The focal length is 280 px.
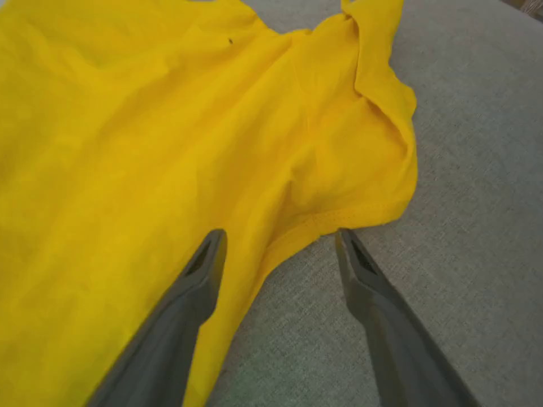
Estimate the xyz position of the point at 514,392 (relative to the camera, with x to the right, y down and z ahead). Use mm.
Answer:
(120, 94, 126)

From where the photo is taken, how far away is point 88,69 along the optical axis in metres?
0.184

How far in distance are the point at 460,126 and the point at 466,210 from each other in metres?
0.070

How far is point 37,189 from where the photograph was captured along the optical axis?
15.0cm

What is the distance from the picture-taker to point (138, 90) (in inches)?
6.88

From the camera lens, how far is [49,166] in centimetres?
15.6

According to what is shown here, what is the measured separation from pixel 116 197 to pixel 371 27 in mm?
209

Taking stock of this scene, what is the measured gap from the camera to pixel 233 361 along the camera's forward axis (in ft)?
0.403

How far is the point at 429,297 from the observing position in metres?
0.140

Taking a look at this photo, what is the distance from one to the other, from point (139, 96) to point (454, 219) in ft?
0.674

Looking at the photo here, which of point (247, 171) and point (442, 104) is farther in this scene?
point (442, 104)

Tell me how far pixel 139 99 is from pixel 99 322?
12.6cm

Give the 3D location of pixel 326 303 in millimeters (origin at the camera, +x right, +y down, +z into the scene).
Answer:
(26, 48, 134)

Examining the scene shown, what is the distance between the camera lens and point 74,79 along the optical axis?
7.13 inches

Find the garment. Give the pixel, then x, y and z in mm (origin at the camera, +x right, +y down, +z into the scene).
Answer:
[101,142], at (-97, -35, 164)

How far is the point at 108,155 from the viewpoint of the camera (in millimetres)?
162

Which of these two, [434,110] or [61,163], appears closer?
[61,163]

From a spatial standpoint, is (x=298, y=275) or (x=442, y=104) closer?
(x=298, y=275)
